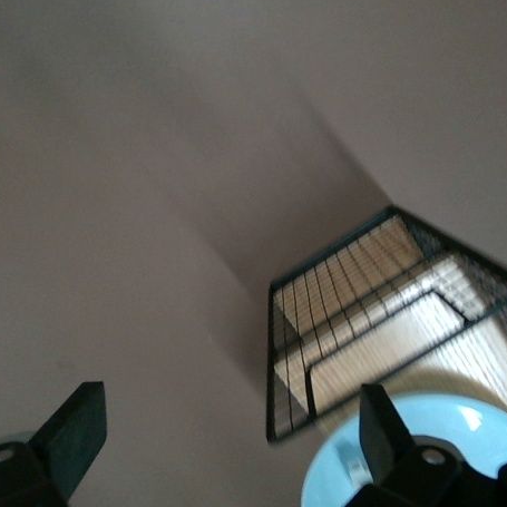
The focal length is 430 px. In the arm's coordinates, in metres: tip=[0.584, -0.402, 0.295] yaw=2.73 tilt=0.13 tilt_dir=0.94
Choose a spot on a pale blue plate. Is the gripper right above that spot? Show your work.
Pale blue plate: pixel (493, 440)
Going straight down, the gripper lands at: (257, 242)
Offset right in the picture ≈ 0.179 m
Offset up in the picture ≈ -0.120 m
Picture right, in the arm's axes = (cos(yaw), sin(yaw)) = (cos(2.73), sin(2.73)) = (-0.916, 0.400)
Picture up, in the arm's axes = (-sin(yaw), cos(yaw)) = (-0.400, -0.916)
Move = offset right × picture right + offset up × picture up = 0.179 × (-0.916, 0.400) + (-0.120) × (-0.400, -0.916) = (-0.116, 0.182) m
New position = tip + move = (0.584, -0.402) + (-0.116, 0.182) = (0.468, -0.220) m
Distance to move = √((-0.116)² + 0.182²) = 0.216 m
Lined up (within 0.02 m)? 0.216 ≥ 0.02, so no
